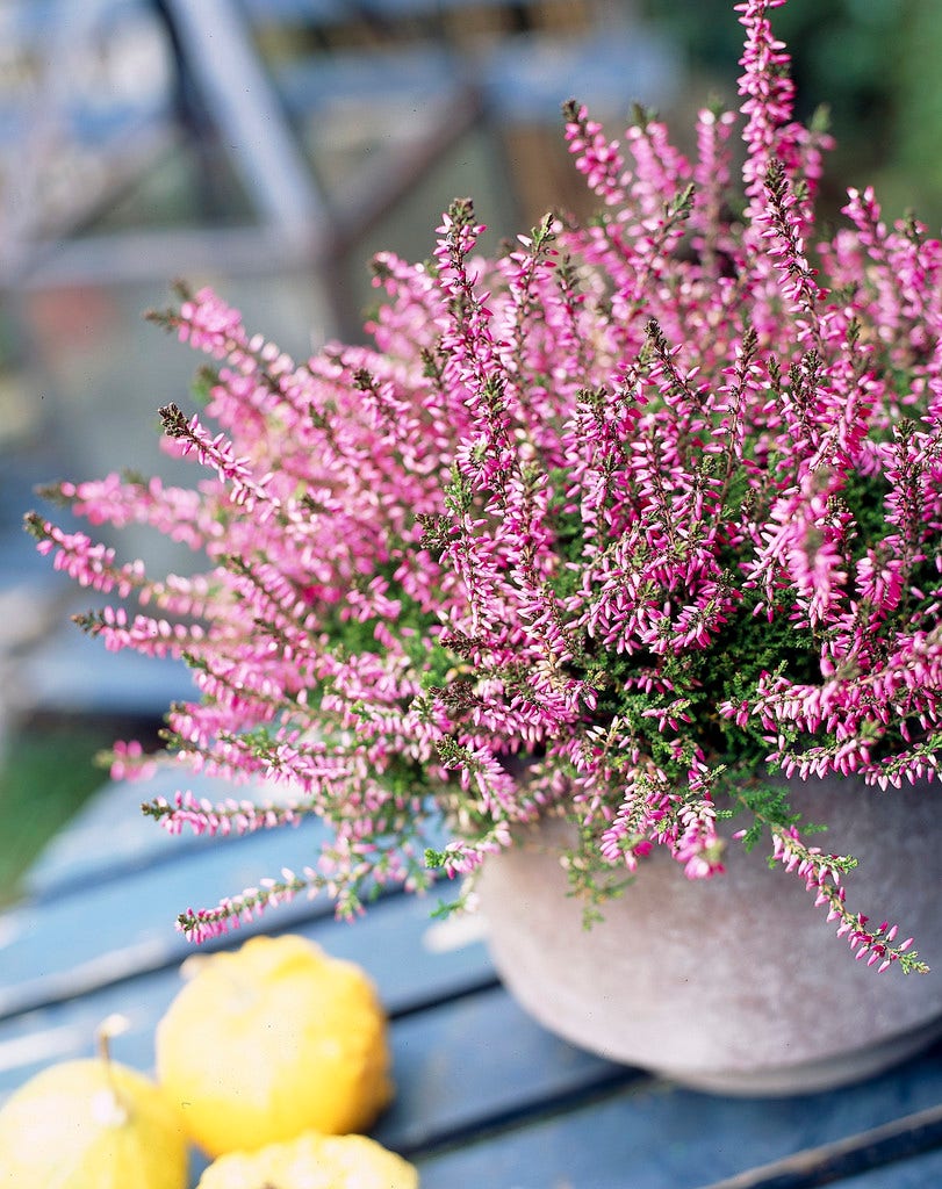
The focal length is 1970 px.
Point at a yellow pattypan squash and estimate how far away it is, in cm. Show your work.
Location: (275, 1045)
Endpoints: (158, 1064), (385, 1031)
Span in the image = sqrt((385 - 158)^2 + (1064 - 1031)^2) = 229 px
True span ≈ 8.0 cm
Depth = focal length * true span / span in the image = 1970 * 8.0 / 229 = 68.8 cm
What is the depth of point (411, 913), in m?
0.84
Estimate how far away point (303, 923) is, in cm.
84.6
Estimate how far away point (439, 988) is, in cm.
78.2
